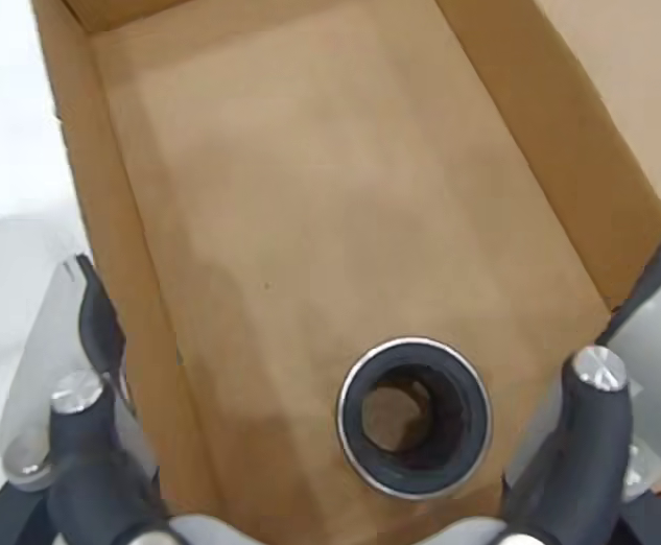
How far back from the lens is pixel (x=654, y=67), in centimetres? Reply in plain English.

Approximately 20.8 cm.

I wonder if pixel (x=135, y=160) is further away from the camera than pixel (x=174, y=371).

Yes

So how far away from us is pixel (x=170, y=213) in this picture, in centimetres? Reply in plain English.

It's about 25.9 cm away.

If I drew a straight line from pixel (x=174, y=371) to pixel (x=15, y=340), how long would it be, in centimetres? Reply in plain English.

Looks like 8.6 cm.

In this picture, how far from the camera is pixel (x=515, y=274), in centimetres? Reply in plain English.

The depth is 24.3 cm.

